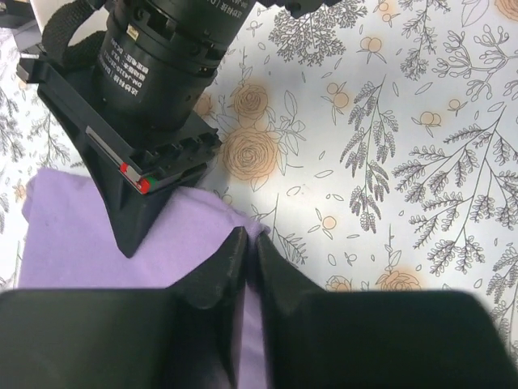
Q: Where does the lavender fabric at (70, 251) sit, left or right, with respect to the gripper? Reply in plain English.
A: To reach the lavender fabric at (70, 251), the hand has to go left.
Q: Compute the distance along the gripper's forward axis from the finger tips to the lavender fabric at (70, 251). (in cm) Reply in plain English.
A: Along the gripper's pointing direction, the lavender fabric at (70, 251) lies ahead of the fingertips by 3.5 cm.
